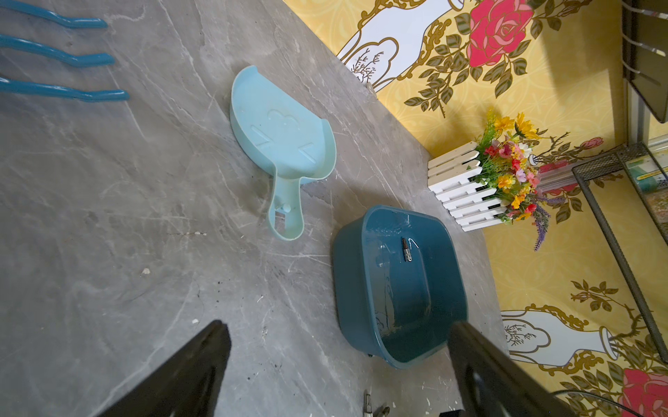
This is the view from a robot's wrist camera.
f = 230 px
The horizontal direction the dark teal storage box @ column 400, row 300 must move in the image to reach the light blue dustpan is left.
The vertical direction in the picture that takes the light blue dustpan to the dark teal storage box @ column 400, row 300 is down.
